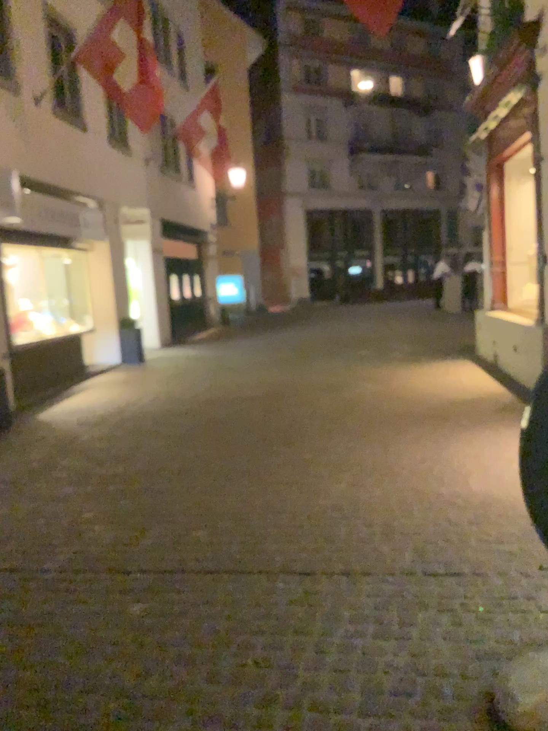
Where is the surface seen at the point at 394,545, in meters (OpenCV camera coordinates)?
(0.64, 1.00, 3.29)

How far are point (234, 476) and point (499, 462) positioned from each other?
193cm

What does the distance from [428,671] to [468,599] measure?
0.51m

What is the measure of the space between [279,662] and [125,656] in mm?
673

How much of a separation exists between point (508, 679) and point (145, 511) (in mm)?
2701

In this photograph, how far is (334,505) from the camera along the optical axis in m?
3.95

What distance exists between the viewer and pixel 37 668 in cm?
261

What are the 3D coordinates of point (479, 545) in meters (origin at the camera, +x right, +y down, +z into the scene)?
(1.05, 0.96, 3.16)

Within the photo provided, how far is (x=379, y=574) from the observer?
301 centimetres

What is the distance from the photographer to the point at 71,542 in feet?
12.7

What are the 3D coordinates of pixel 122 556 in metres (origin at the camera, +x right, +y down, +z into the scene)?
(-0.86, 1.15, 3.56)

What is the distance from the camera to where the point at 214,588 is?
307 cm

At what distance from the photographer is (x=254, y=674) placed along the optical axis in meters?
2.38

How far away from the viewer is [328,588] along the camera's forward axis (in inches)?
115

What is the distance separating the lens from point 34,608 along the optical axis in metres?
3.10

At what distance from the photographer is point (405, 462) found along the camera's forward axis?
4.55m
